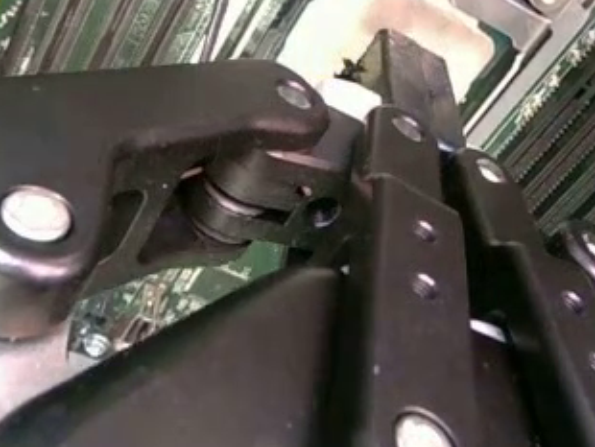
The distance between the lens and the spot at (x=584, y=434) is 7cm.
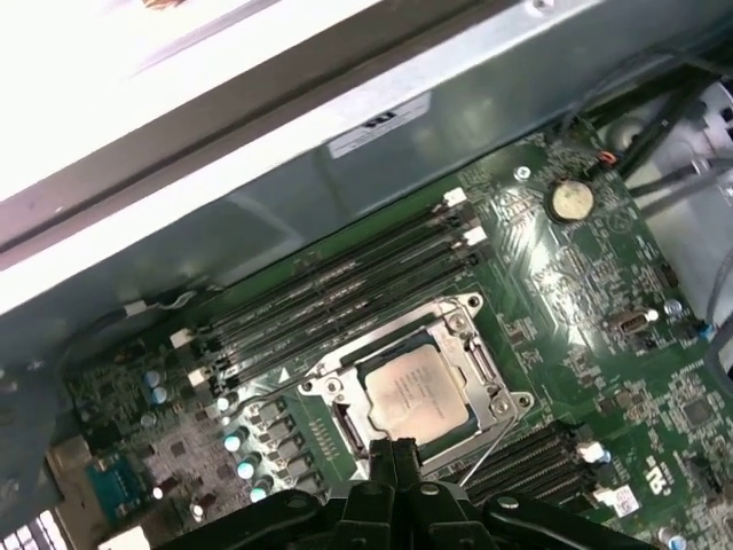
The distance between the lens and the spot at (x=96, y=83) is 26cm.
